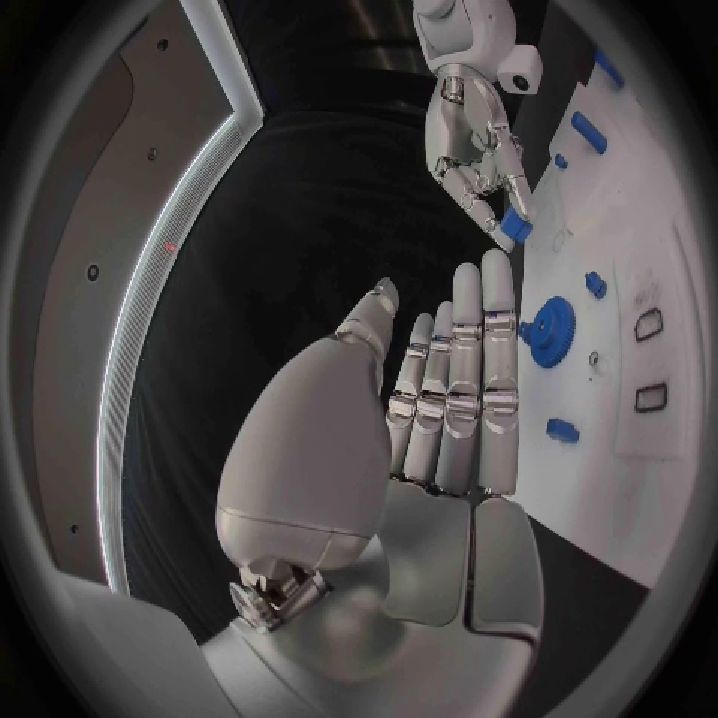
point (314, 214) z distance from camera ... 68 centimeters
range to point (274, 216) ... 71 centimeters
camera-to-point (213, 436) distance ... 58 centimeters
depth to point (406, 262) ... 60 centimeters
point (416, 253) ↔ point (367, 204) distance ... 24 centimeters
camera-to-point (213, 353) distance ... 64 centimeters
point (367, 204) distance from viewpoint ... 65 centimeters
